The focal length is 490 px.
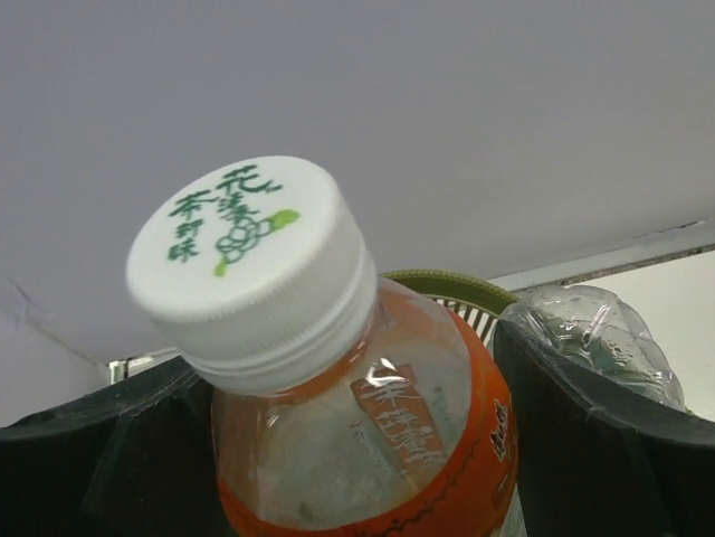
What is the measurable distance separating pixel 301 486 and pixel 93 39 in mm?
256

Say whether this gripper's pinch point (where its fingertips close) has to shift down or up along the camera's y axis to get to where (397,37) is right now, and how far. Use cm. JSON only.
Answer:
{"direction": "up", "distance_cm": 15.0}

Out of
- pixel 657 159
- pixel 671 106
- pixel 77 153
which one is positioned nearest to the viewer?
pixel 77 153

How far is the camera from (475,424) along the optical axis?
92 millimetres

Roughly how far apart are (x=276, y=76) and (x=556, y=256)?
40.0 centimetres

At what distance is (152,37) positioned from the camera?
0.839 feet

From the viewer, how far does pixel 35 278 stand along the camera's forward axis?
404 millimetres

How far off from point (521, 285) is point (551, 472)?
0.492 m

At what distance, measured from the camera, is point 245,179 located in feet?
0.284

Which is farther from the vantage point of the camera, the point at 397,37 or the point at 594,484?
the point at 397,37

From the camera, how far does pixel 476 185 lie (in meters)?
0.409

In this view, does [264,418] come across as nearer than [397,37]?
Yes

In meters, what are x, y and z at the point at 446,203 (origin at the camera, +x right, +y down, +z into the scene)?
(0.079, -0.058, 0.424)

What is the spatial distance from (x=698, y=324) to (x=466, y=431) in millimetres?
546

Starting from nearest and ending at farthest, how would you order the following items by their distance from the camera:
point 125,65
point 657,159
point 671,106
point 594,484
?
point 594,484 < point 125,65 < point 671,106 < point 657,159

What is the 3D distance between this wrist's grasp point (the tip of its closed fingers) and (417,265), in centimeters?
36.5

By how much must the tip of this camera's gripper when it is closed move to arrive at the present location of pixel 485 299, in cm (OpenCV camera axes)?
(5.5, -0.3, 8.5)

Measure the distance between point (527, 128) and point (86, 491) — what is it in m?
0.363

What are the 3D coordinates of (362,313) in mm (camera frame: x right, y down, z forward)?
(1, 8, 81)

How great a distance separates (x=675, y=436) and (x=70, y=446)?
0.252 feet

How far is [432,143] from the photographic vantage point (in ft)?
1.168

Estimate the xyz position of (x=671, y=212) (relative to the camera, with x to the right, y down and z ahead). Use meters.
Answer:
(0.355, -0.064, 0.517)

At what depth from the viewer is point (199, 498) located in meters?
0.102

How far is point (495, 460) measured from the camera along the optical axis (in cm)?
9.3

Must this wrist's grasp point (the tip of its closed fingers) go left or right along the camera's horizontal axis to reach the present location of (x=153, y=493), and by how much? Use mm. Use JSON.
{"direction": "left", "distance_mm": 42}

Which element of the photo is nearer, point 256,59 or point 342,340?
point 342,340

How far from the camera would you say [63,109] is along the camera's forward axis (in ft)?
0.924
